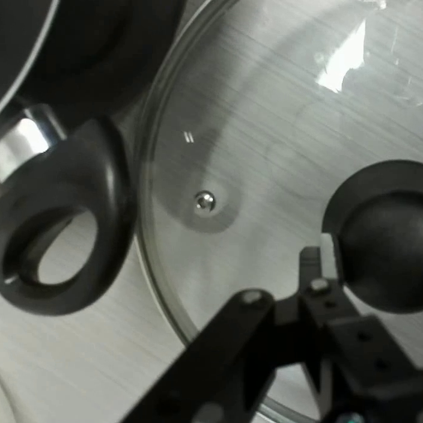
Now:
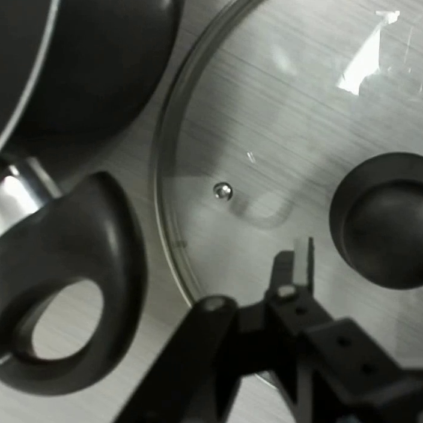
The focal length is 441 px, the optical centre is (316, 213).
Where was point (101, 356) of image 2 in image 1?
[92, 280]
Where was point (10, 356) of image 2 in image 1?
[16, 277]
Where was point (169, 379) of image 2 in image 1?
on the gripper
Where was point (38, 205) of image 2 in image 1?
[47, 145]
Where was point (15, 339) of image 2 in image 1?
[22, 262]
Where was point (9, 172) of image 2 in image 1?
[23, 114]
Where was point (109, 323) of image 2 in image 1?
[100, 249]
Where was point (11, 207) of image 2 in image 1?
[23, 146]
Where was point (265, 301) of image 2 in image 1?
on the gripper
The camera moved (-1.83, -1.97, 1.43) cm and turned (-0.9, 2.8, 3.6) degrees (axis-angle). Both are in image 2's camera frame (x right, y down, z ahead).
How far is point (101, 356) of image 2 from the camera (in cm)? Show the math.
Match in image 1: (92, 280)
Lens distortion: small
Corrected for the turn = (92, 280) rotated by (0.9, -2.8, -3.6) degrees = (69, 290)
Disparity in y = 290 - 356 = -66 px
Pixels from centre = 290 - 213 = 77 px
Depth = (focal length * move down - pixels from centre * move ahead) / disparity = (441 * (-1.97) - 77 * 1.43) / (-66) = (-868.77 - 110.11) / (-66) = -978.88 / (-66) = 14.8 cm
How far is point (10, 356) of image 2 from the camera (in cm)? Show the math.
Match in image 1: (16, 277)
Lens distortion: small
Corrected for the turn = (16, 277) rotated by (0.9, -2.8, -3.6) degrees = (-11, 292)
Disparity in y = 292 - 356 = -64 px
Pixels from centre = 292 - 213 = 79 px
Depth = (focal length * move down - pixels from centre * move ahead) / disparity = (441 * (-1.97) - 79 * 1.43) / (-64) = (-868.77 - 112.97) / (-64) = -981.74 / (-64) = 15.3 cm
